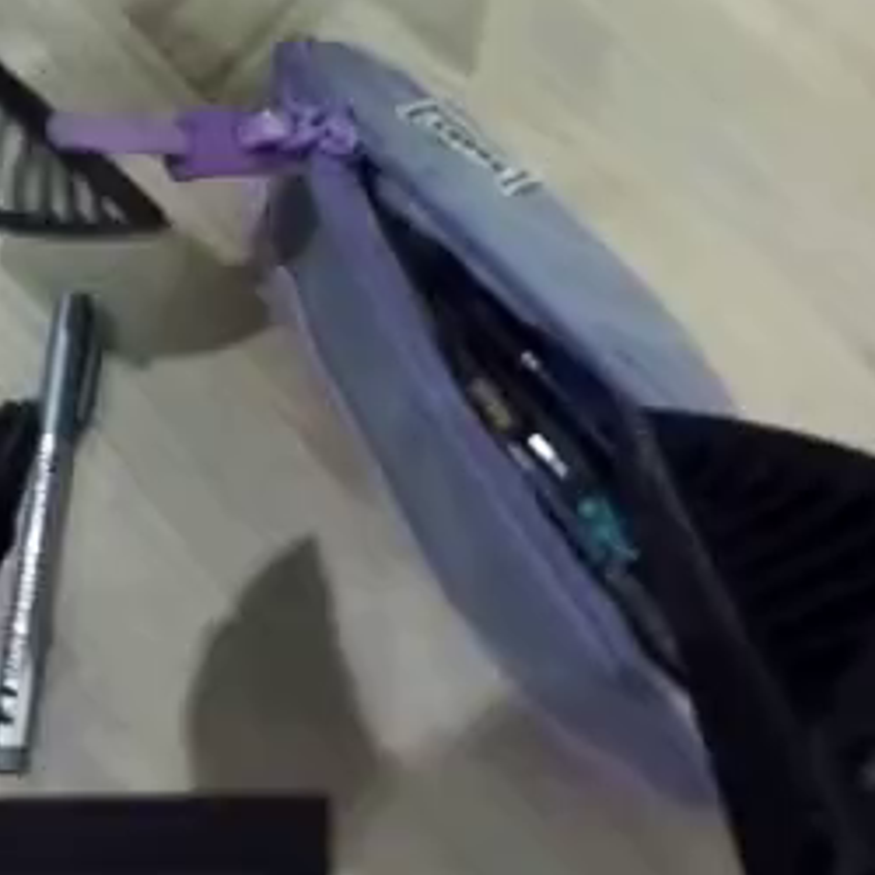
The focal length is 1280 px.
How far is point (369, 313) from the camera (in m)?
0.31
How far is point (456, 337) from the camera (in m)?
0.30
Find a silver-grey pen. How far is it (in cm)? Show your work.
Location: (75, 334)
Opposite edges: (0, 772), (84, 297)
Size in pixels = sqrt((84 - 0)**2 + (772 - 297)**2) = 482 px
Physical size ~ 14.2 cm
Depth = focal length * physical size / size in pixels = 1280 * 14.2 / 482 = 37.7 cm
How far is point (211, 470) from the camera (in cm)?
38.8
